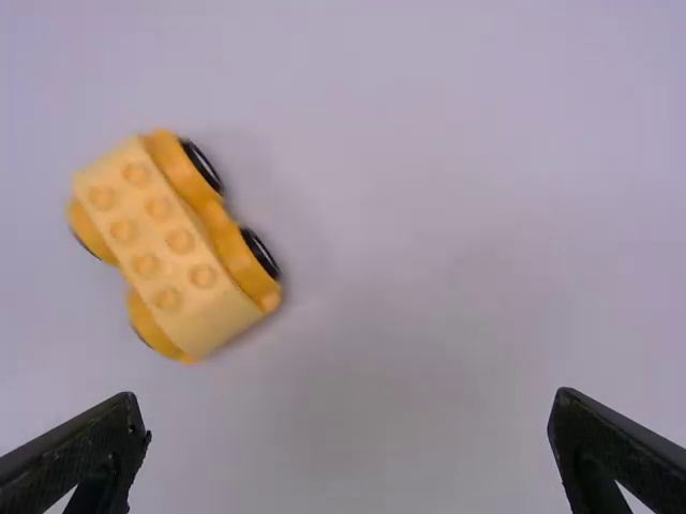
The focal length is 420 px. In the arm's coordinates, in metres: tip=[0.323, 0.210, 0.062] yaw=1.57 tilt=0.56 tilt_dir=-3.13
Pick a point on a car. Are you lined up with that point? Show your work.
Car: pixel (146, 211)
Spot straight below the gripper: (350, 361)
Offset right in the image ≈ -0.077 m
Offset up in the image ≈ 0.062 m
Image right, in the arm's axes = (cos(yaw), sin(yaw)) = (cos(1.57), sin(1.57)) = (0.001, 1.000)
Image up, in the arm's axes = (-sin(yaw), cos(yaw)) = (-1.000, 0.001)
Move = offset right × image right + offset up × image up = -0.077 × (0.001, 1.000) + 0.062 × (-1.000, 0.001) = (-0.062, -0.077) m
Target = tip + move = (0.323, 0.210) + (-0.062, -0.077) = (0.261, 0.133) m
Length of the move = √((-0.062)² + (-0.077)²) = 0.099 m
Lined up (within 0.02 m)? 0.099 ≥ 0.02, so no
